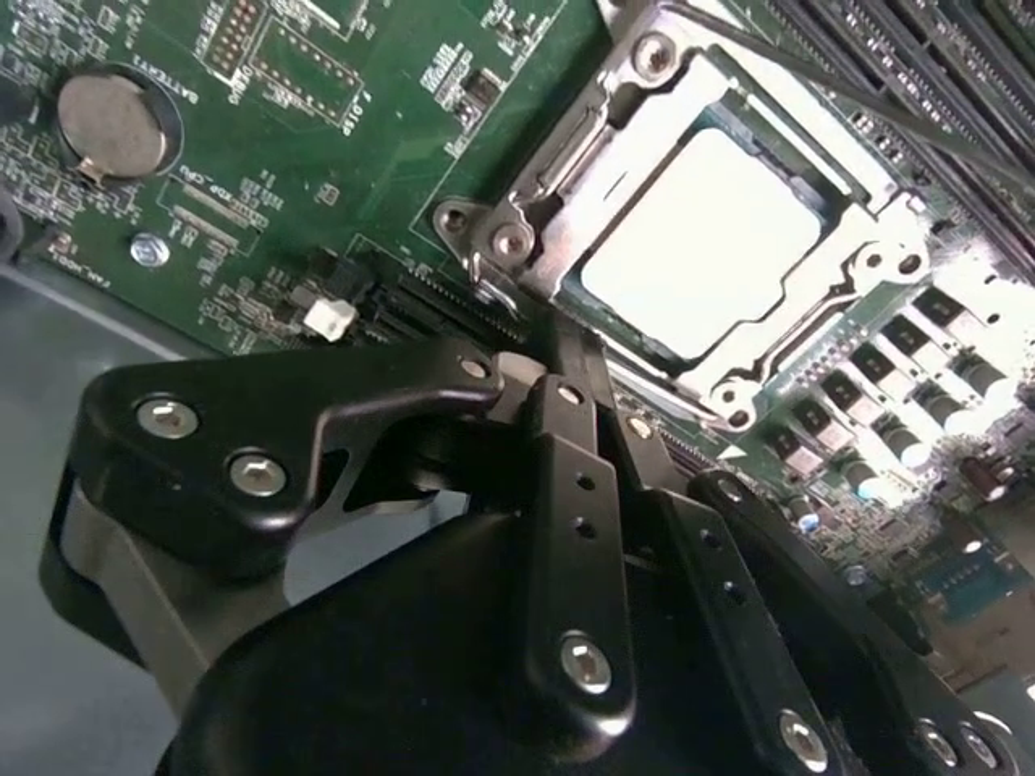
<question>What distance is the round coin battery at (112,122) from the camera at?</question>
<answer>12.6 centimetres</answer>
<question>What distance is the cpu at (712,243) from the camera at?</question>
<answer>14.3 centimetres</answer>
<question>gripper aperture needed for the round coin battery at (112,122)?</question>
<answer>2.4 centimetres</answer>
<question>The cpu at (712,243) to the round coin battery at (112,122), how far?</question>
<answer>12.7 centimetres</answer>
